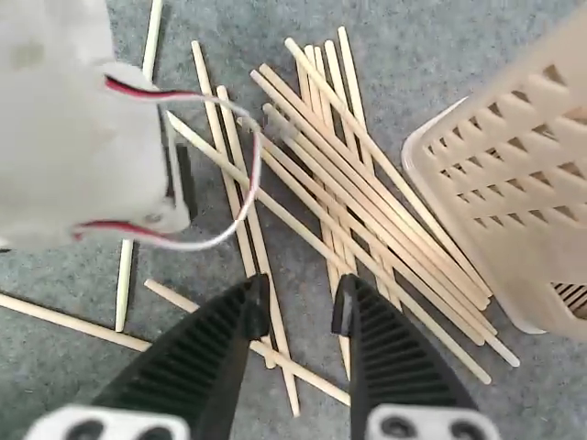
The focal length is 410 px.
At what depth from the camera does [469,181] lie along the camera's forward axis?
0.671ft

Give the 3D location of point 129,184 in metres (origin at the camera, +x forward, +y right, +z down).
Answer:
(0.105, -0.044, -0.009)

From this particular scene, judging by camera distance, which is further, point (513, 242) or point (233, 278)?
point (233, 278)

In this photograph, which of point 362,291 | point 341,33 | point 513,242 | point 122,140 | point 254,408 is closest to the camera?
point 122,140

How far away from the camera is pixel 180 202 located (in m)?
0.133

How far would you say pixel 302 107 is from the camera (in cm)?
24.2

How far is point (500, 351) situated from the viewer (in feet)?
0.807

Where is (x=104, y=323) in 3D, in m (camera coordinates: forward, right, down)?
(0.230, -0.110, 0.057)

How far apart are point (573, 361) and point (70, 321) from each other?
296 mm

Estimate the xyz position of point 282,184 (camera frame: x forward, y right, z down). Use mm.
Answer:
(247, -12, -22)

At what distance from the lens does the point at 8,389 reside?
0.731 ft

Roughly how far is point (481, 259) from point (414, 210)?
48 millimetres

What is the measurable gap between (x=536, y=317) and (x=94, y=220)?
226 millimetres

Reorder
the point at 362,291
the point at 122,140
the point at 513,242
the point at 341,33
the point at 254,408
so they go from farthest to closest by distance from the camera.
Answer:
the point at 341,33 → the point at 254,408 → the point at 513,242 → the point at 362,291 → the point at 122,140

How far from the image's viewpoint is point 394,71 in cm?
26.1

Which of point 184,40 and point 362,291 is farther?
point 184,40

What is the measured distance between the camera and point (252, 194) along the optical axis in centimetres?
23.9

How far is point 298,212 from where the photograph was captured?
0.246 metres

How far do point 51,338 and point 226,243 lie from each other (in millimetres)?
107

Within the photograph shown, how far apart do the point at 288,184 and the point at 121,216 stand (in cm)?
14.1

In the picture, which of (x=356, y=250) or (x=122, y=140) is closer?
(x=122, y=140)

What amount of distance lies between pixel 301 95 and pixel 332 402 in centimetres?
18.1

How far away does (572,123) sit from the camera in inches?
5.11
